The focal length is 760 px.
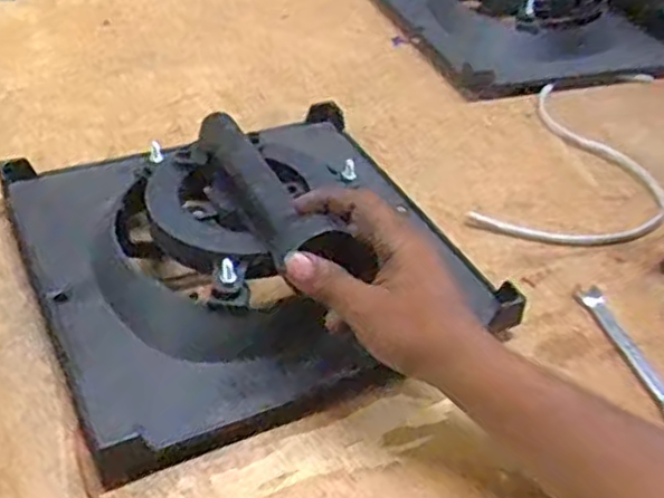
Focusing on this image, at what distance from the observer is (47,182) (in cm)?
62.6

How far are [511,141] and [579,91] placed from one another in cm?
13.8

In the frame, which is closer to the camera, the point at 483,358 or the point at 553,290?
the point at 483,358

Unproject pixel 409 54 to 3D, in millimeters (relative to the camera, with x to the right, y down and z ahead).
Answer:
(89, -222, 879)

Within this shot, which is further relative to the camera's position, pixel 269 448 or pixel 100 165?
pixel 100 165

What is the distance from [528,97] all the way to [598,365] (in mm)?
372

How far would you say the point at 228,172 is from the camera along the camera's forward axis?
53.3 cm

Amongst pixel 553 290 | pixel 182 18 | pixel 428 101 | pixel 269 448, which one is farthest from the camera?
pixel 182 18

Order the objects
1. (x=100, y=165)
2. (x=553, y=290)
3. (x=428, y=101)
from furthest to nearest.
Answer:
(x=428, y=101) → (x=100, y=165) → (x=553, y=290)

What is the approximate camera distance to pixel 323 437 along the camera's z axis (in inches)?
18.39

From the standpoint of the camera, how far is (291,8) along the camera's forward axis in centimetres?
95.7

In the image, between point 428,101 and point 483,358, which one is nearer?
point 483,358

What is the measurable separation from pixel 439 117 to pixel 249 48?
24.2 cm

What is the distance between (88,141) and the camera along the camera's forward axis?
2.304 ft

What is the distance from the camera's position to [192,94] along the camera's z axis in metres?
0.79

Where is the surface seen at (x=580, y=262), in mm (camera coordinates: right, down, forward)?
(201, 11, 610)

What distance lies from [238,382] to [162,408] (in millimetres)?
49

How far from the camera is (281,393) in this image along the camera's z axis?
0.48 meters

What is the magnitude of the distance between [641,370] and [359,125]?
368mm

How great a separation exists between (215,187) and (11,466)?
0.22 meters

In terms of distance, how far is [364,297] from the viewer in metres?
0.42

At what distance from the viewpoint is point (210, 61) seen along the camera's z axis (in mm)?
839

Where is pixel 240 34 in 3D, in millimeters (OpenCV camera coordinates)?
(-104, -247, 898)
